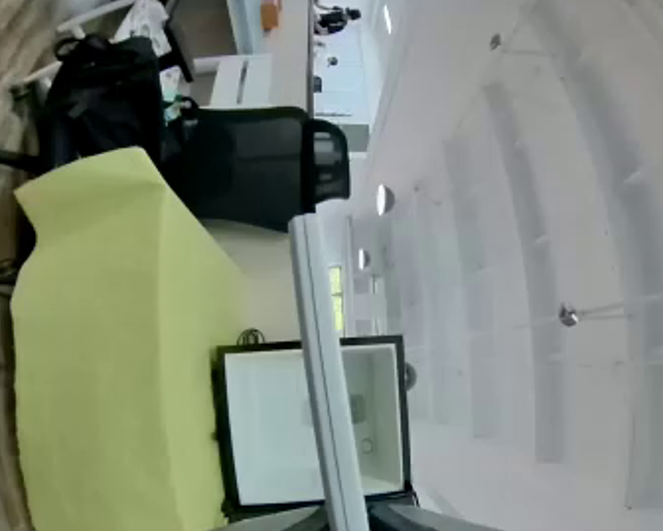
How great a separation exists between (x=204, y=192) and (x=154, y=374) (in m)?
0.73

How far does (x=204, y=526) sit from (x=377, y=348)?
567 mm

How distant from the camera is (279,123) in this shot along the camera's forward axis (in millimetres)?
1165

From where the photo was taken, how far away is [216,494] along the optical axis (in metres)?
0.52

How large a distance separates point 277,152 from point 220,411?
0.91 metres

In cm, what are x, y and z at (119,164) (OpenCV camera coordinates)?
(-39.6, -21.1, 52.7)

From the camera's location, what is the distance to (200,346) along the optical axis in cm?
63.5

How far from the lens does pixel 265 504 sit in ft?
1.79

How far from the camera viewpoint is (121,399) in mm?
420

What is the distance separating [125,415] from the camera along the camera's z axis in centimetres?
41.3

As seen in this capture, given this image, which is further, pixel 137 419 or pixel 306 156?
pixel 306 156

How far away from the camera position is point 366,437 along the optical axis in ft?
2.60

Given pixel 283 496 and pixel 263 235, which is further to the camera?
pixel 263 235

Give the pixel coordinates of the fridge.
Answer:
(304, 431)

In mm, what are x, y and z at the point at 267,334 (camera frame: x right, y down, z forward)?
(-237, 244, 1060)

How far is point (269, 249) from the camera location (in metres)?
1.17

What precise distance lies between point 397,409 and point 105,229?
0.72 meters

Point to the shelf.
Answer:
(328,389)

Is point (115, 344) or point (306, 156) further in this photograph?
point (306, 156)
